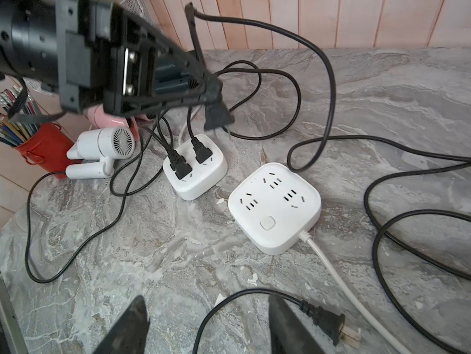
Prompt: Can I get the width of the white square power strip at (x=274, y=202) in inches? Answer in a sentence.
Response: I'd estimate 4.0 inches.

Prompt: Which has more distance from the camera: the white square power strip at (x=274, y=202) or the black plug at (x=203, y=152)? Tell me briefly.
Response: the black plug

Prompt: Say how far the white square power strip at (x=274, y=202) is from the black plug at (x=203, y=152). I need it in inches. Answer in a sentence.
Response: I'd say 5.5 inches.

